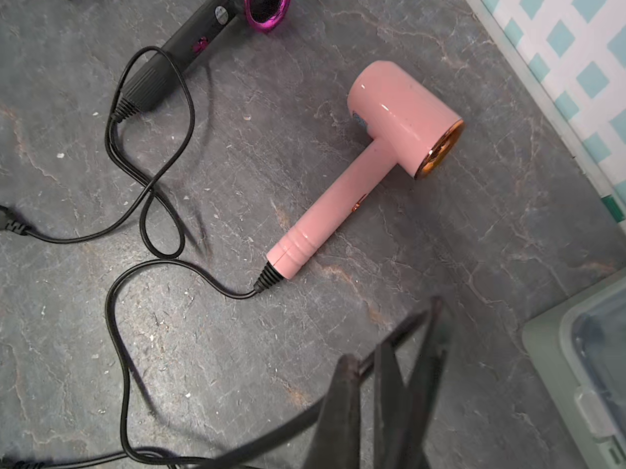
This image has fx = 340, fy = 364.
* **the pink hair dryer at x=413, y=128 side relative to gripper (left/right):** right
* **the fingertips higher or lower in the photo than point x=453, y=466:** higher
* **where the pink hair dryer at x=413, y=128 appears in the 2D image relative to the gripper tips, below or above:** above
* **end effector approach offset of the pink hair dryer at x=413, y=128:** 254 mm
